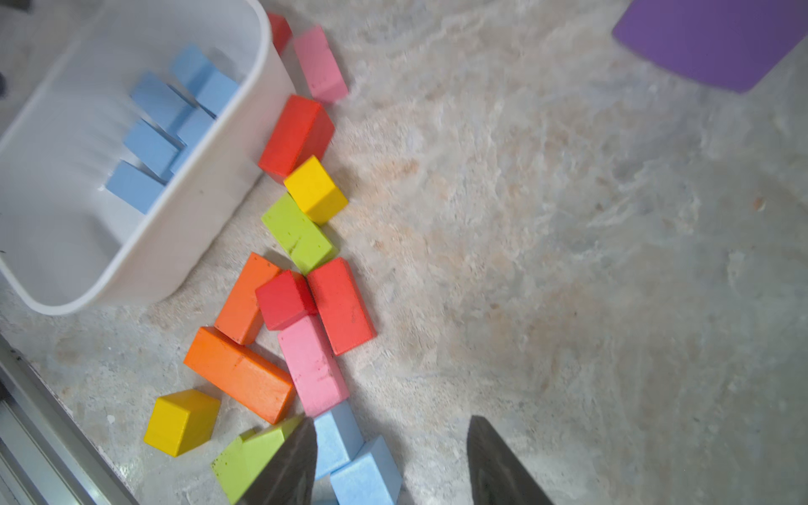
- the blue block at pixel column 341, row 440 separation from fingertips: 96 millimeters
- TCP aim correction toward the green brick at pixel column 299, row 235: left: 73 millimeters, then up: 11 millimeters
- depth to the green brick at pixel column 299, row 235: 218 millimeters
- end effector approach offset of the yellow cube at pixel column 186, row 411: 70 millimeters
